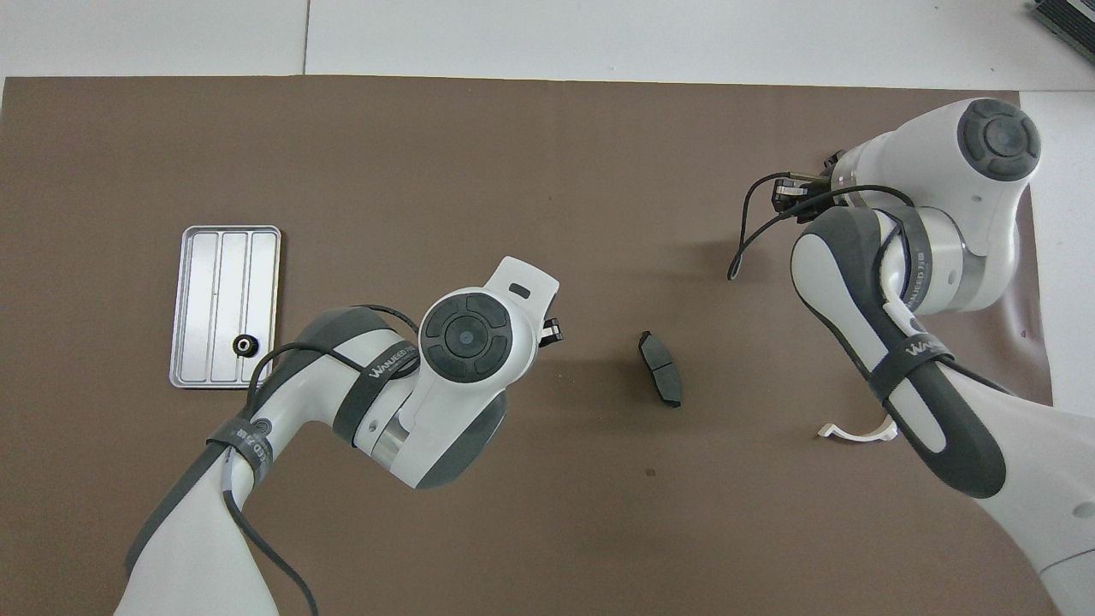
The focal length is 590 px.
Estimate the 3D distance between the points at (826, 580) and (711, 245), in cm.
50.6
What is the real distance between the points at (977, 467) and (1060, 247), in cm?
73.5
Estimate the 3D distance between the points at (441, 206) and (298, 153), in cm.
23.6
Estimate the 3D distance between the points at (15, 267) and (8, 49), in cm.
36.2
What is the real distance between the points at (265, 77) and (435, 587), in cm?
81.9
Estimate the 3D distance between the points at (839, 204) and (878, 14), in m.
0.560
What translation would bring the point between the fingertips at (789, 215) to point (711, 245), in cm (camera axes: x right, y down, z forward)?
-8.6, 3.4, 8.0
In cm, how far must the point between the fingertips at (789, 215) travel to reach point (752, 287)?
12.4
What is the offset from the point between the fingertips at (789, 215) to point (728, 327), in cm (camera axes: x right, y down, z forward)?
-6.3, 15.8, 6.9
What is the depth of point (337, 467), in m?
0.848
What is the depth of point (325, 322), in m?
0.491
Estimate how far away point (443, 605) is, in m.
0.821
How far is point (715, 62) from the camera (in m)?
0.938
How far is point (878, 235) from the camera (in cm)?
48.4
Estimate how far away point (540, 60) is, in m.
0.937
